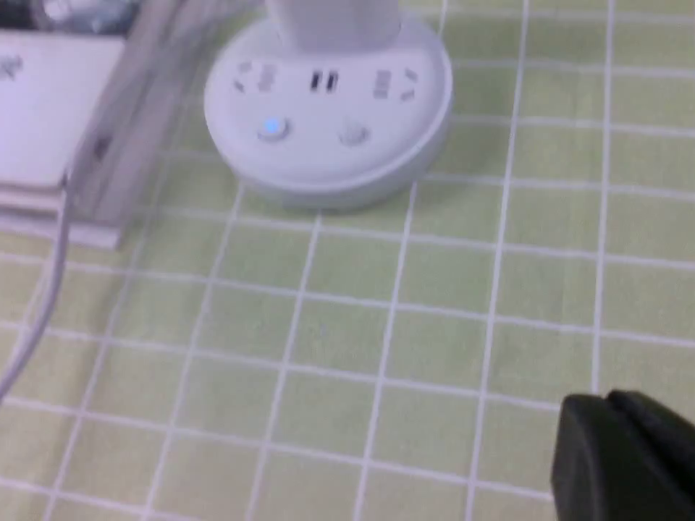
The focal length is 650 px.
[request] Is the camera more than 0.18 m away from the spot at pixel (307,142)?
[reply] Yes.
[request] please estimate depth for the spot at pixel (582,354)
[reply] Around 0.315 m.
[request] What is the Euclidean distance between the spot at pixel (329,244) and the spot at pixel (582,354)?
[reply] Around 0.141 m.
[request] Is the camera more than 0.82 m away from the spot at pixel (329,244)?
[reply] No.
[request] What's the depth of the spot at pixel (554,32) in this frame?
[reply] Around 0.410 m.
